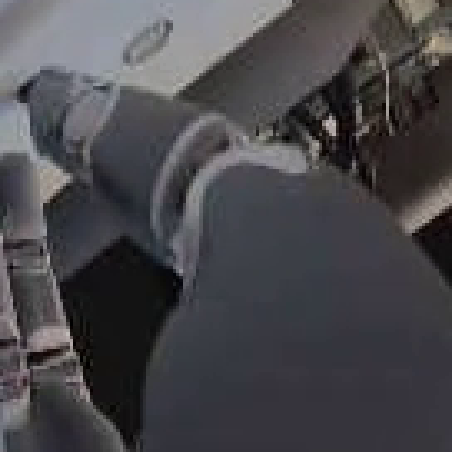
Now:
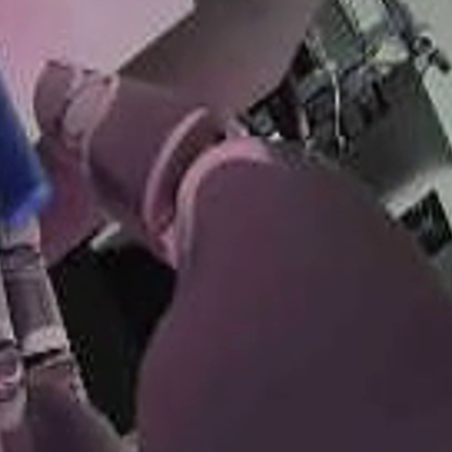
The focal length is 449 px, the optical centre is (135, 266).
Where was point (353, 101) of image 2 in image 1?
[404, 92]
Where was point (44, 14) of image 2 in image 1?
[193, 9]
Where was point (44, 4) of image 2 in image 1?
[195, 2]
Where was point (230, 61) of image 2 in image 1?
[303, 51]
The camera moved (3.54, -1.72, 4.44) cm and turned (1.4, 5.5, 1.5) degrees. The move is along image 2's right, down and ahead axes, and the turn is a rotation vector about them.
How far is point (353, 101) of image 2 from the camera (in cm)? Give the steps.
In image 1: (404, 92)
Lens distortion: too large to triangulate
Depth ≈ 137.1 cm
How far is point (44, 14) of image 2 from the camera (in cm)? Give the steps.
In image 1: (193, 9)
Lens distortion: too large to triangulate
Depth ≈ 13.9 cm
